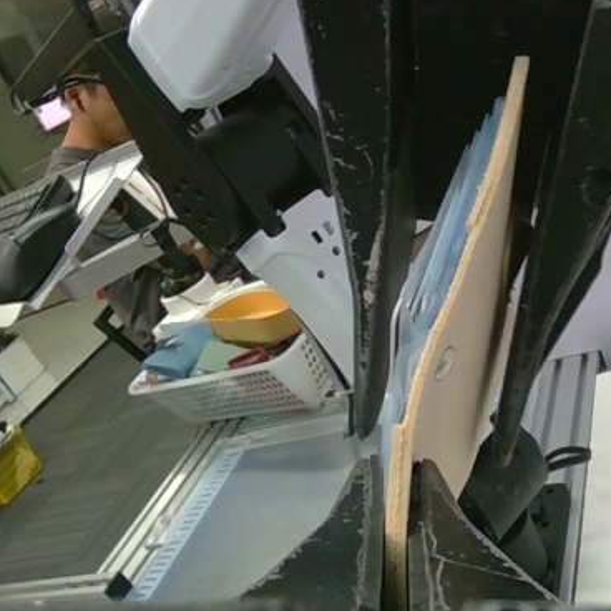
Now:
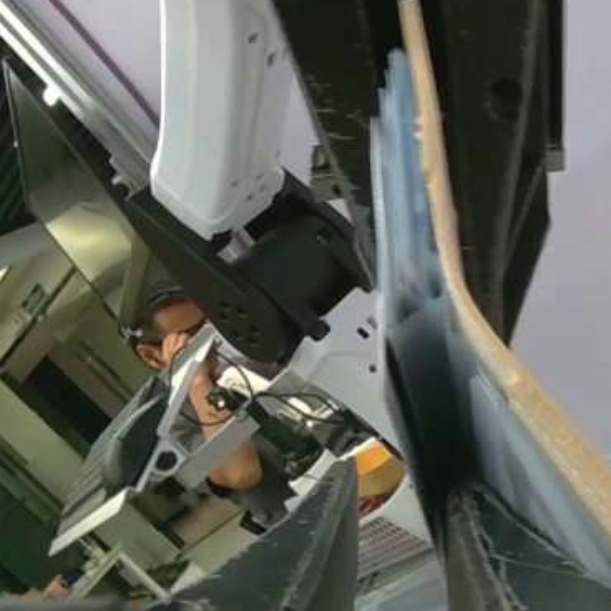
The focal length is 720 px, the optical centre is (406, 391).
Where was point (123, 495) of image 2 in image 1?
[16, 308]
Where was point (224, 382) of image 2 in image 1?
[135, 197]
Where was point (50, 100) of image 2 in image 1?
out of view
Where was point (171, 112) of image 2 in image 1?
out of view
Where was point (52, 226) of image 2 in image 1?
out of view
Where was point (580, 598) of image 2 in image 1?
on the gripper
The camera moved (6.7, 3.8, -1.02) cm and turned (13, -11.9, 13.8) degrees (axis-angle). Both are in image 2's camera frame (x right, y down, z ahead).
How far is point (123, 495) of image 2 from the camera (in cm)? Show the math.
Same point in image 1: (16, 308)
Lens distortion: small
With the camera's turn undone = (16, 308) rotated by (-13, 11.9, -13.8) degrees = (199, 543)
Disparity in x = 199 - 123 = 76 px
Pixels from centre = 199 - 406 = -207 px
Depth = (focal length · move right - pixels from centre · move ahead) / disparity = (720 · 6.7 - (-207) · (-1.02)) / 76 = (4824 - 211.14) / 76 = 4612.86 / 76 = 60.7 cm
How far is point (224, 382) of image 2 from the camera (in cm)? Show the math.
Same point in image 1: (135, 197)
Lens distortion: small
With the camera's turn undone = (135, 197) rotated by (-13, 11.9, -13.8) degrees = (283, 417)
Disparity in x = 283 - 224 = 59 px
Pixels from centre = 283 - 406 = -123 px
Depth = (focal length · move right - pixels from centre · move ahead) / disparity = (720 · 6.7 - (-123) · (-1.02)) / 59 = (4824 - 125.46) / 59 = 4698.54 / 59 = 79.6 cm
